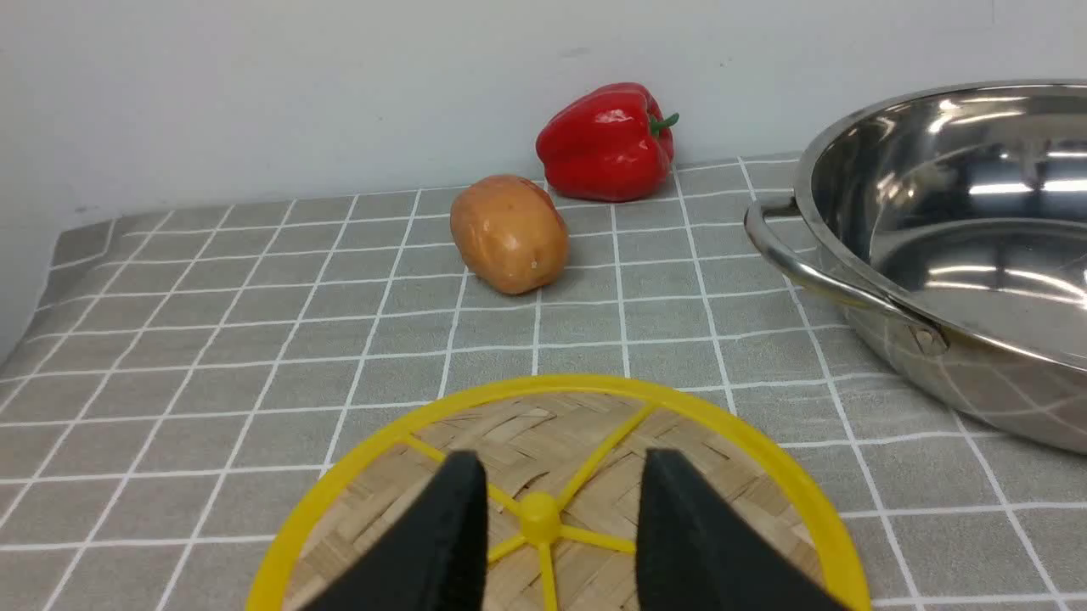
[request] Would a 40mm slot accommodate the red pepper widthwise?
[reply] no
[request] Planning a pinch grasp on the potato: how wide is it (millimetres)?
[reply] 60
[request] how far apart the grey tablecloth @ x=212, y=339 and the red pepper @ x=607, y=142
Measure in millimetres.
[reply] 267
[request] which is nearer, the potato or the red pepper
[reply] potato
